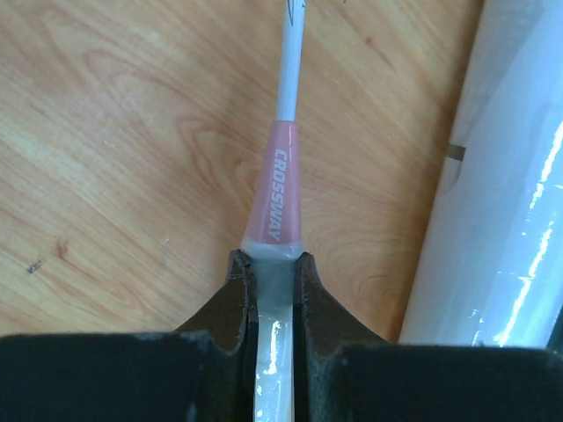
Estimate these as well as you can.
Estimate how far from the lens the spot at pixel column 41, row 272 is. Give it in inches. Roughly 6.7 in.
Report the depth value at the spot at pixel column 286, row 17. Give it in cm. Roughly 14.5 cm.
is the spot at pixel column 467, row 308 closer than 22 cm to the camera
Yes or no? Yes.
